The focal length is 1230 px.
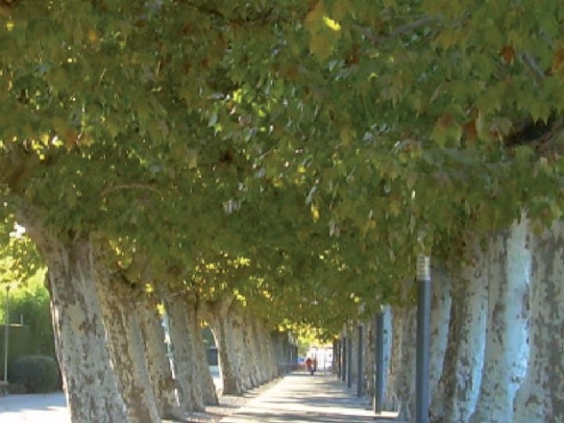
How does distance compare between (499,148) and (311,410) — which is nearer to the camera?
(499,148)

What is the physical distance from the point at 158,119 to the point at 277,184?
2581mm

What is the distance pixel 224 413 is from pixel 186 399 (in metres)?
2.04

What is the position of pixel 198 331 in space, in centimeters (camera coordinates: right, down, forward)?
(-274, 391, 4024)

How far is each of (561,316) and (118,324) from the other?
14824 millimetres

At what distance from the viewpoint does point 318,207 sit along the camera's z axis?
13134 mm

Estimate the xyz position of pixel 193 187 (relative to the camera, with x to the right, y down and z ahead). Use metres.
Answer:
(-1.16, -0.31, 16.08)

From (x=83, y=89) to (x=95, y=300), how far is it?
7139 mm

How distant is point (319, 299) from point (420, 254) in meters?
27.4

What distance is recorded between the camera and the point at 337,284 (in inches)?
1039

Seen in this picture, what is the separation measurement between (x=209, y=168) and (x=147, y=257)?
5779 mm

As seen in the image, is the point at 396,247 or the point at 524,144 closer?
the point at 524,144

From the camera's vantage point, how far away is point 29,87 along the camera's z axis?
12620 millimetres

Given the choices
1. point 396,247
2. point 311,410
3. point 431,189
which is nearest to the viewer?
point 431,189

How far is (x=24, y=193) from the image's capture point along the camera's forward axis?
16.1 meters

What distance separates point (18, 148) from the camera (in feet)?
51.8

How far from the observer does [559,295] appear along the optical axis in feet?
33.3

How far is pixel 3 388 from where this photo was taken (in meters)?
46.3

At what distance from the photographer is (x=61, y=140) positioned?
13.4m

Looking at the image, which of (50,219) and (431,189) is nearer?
(431,189)

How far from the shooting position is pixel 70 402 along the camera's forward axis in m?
16.8

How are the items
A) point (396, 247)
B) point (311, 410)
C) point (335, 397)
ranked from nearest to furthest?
point (396, 247), point (311, 410), point (335, 397)

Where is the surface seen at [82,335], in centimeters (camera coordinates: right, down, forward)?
(-272, 169, 1670)
